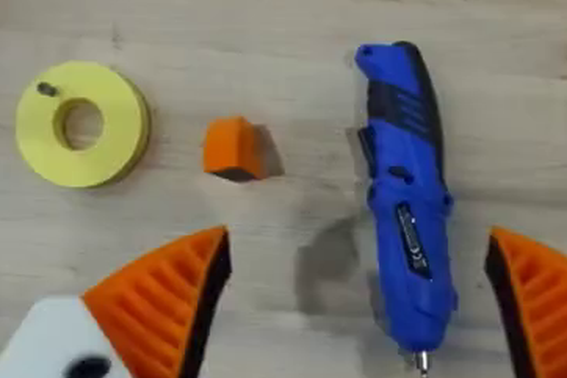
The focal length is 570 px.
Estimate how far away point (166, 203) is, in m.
0.416
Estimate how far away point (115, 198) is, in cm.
41.7
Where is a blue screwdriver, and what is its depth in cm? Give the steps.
Location: (401, 184)
Endpoints: (389, 44), (429, 354)
Apparent size = sqrt((429 - 389)^2 + (354 - 44)^2) = 313 px
Real size ≈ 20.5 cm
Distance = focal length * real size / apparent size = 570 * 20.5 / 313 = 37.3 cm
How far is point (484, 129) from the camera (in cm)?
41.1
